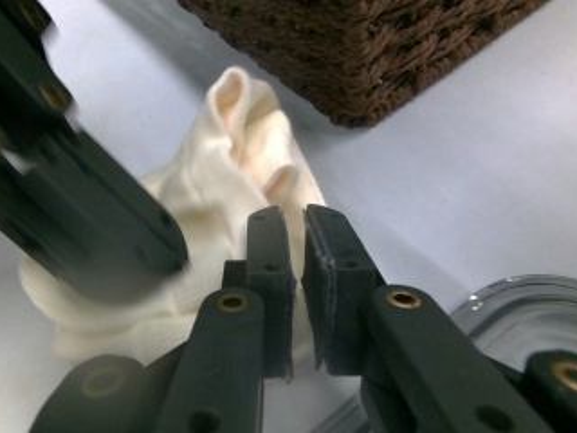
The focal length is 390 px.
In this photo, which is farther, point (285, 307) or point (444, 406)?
point (285, 307)

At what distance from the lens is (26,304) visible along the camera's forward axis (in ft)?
0.429

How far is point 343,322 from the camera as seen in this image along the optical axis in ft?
0.227

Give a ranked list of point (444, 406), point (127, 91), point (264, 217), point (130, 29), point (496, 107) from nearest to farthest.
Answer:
point (444, 406), point (264, 217), point (496, 107), point (127, 91), point (130, 29)

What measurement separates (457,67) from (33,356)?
19.2 centimetres

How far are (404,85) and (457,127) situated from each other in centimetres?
2.5

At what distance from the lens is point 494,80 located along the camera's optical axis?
16.1 centimetres

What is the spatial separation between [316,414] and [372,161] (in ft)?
0.287

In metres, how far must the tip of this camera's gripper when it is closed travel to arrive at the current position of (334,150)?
0.053

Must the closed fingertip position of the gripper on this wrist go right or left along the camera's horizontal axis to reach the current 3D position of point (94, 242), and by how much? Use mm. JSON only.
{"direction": "left", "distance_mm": 42}

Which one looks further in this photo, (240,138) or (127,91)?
(127,91)

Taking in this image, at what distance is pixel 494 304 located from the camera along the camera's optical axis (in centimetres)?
11.2

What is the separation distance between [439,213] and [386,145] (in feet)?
0.111

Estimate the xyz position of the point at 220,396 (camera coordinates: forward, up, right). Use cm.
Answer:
(4.5, -2.1, -0.8)

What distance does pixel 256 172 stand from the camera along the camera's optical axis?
0.106 meters

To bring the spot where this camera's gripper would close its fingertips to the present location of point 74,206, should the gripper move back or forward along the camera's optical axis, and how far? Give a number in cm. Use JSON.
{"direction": "back", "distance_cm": 3.7}

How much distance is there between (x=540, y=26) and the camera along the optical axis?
17.5cm

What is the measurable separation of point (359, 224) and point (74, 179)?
0.088 meters

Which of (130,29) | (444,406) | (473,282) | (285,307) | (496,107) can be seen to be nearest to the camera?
(444,406)

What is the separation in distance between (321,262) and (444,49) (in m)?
0.118

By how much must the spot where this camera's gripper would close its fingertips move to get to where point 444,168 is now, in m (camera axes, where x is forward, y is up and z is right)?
(0.029, 0.023, 0.054)

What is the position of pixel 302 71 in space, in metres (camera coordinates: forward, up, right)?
(0.153, 0.057, 0.005)

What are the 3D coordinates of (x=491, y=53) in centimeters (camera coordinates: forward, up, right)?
(17.0, 6.8, 8.4)

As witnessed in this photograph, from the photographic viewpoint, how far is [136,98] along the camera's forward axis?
0.183 meters

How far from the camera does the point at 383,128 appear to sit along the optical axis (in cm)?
15.5

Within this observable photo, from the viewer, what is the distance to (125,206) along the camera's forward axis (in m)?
0.088

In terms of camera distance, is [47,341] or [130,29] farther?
[130,29]
